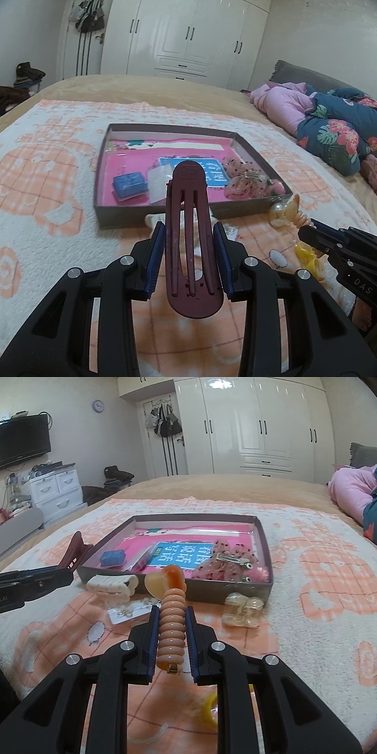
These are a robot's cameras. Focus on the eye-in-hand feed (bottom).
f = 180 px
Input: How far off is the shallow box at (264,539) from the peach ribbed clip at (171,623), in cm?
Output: It's about 23.8 centimeters.
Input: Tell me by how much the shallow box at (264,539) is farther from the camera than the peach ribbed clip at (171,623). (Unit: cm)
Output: 17.7 centimeters more distance.
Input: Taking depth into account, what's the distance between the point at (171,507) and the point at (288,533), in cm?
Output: They're about 38.5 centimeters apart.
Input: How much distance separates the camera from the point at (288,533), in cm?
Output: Looks like 35.6 centimeters.
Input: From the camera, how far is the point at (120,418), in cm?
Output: Around 206.6 centimeters.
